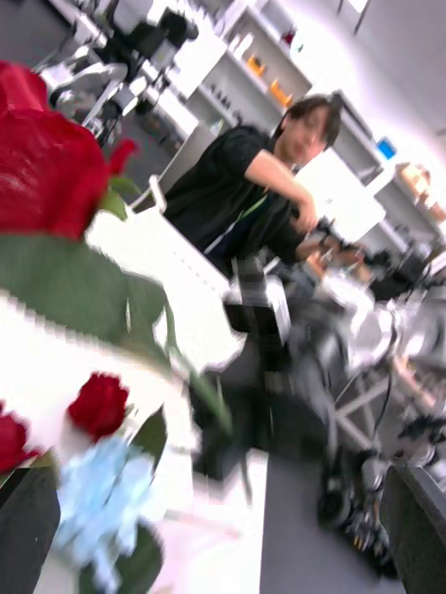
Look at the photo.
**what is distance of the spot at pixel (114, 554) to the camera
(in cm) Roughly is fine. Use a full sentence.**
The spot at pixel (114, 554) is at a depth of 37 centimeters.

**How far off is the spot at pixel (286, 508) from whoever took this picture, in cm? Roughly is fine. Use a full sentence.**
From the lens, the spot at pixel (286, 508) is about 191 centimeters away.

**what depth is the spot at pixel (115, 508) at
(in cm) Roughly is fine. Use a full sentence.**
The spot at pixel (115, 508) appears at a camera distance of 36 centimeters.

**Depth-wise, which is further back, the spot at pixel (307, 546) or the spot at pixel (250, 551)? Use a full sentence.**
Comparing how far the spot at pixel (307, 546) and the spot at pixel (250, 551) are from the camera, the farther is the spot at pixel (307, 546).

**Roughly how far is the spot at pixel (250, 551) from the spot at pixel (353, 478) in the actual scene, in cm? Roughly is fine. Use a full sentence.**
The real-world distance between the spot at pixel (250, 551) and the spot at pixel (353, 478) is approximately 197 centimeters.

